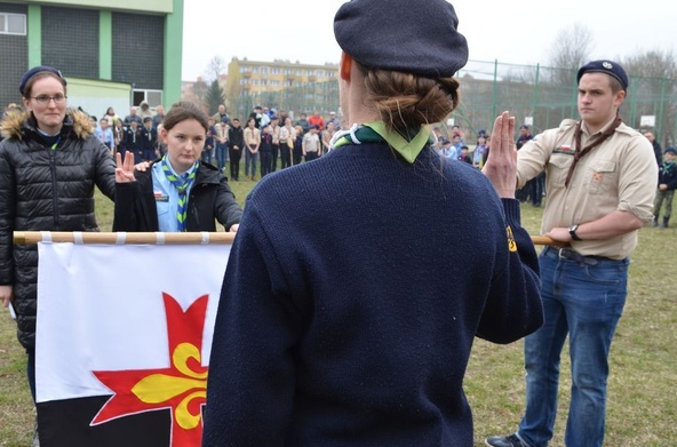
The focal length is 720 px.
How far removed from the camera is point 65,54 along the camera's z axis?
107 feet

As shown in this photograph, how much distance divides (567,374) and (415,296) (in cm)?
515

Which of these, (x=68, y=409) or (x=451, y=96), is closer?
(x=451, y=96)

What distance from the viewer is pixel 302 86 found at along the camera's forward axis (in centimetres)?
3375

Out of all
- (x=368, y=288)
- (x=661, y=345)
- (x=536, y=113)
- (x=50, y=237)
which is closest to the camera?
(x=368, y=288)

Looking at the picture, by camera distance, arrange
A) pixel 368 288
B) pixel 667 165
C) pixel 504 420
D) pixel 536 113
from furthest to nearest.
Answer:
pixel 536 113 → pixel 667 165 → pixel 504 420 → pixel 368 288

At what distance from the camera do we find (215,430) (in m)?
1.48

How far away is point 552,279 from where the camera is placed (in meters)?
4.06

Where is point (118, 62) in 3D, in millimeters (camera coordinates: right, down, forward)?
(-10345, -7578, 33473)

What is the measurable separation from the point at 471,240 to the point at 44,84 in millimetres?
3163

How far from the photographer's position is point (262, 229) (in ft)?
4.65

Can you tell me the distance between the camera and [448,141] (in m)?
2.01

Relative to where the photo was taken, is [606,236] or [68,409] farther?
[606,236]

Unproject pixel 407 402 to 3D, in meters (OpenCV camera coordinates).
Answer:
(0.14, 0.37, 1.49)

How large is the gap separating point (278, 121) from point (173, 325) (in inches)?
880

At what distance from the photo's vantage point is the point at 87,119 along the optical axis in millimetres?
4167

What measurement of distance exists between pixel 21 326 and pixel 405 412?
327cm

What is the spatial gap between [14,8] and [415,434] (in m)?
35.1

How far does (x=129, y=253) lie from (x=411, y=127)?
194 centimetres

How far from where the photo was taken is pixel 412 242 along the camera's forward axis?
148 centimetres

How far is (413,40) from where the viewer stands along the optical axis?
1.45 m

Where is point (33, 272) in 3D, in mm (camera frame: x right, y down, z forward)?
(-1730, 279, 4002)

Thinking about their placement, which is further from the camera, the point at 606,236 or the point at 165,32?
the point at 165,32
